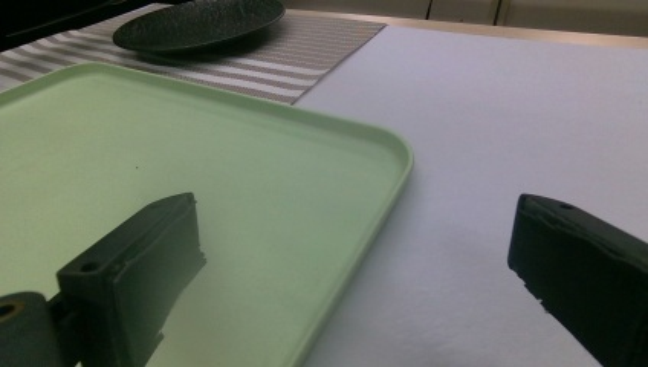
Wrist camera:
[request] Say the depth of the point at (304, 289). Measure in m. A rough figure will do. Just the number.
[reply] 0.15
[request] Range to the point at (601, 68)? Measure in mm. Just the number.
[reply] 276
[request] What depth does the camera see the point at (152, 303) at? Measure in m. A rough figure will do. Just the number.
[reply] 0.07
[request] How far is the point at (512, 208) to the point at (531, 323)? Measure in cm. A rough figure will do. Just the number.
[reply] 6
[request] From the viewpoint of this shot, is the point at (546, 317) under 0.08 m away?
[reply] No
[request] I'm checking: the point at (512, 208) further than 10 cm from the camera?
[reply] Yes
